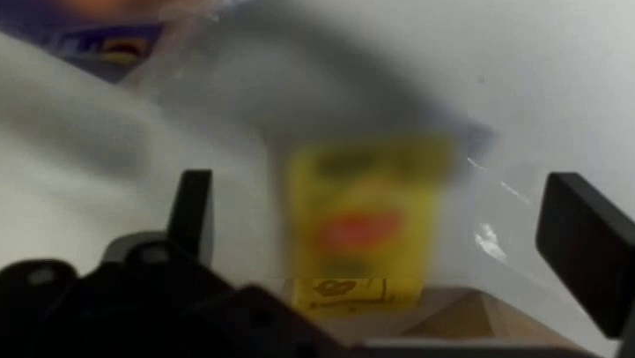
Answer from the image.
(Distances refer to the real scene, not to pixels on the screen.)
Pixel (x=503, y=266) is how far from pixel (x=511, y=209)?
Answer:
I'd say 26 millimetres.
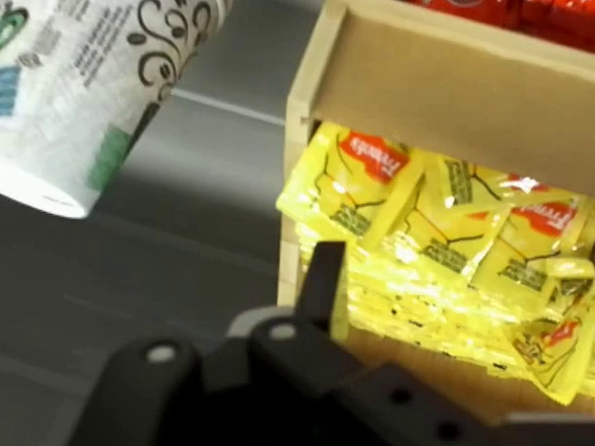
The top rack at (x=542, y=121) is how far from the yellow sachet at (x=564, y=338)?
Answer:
I'd say 84 millimetres.
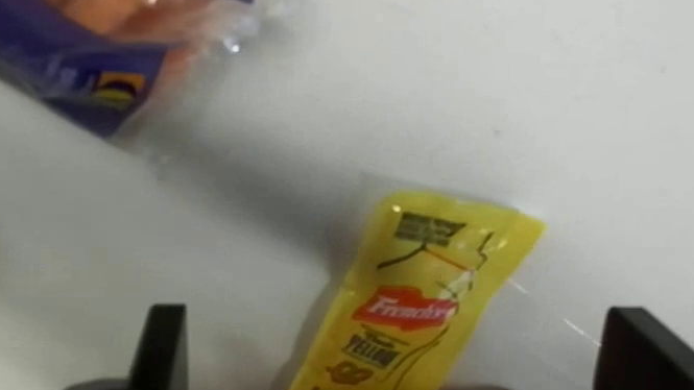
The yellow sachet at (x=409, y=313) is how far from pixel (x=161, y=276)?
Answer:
I'd say 65 millimetres.
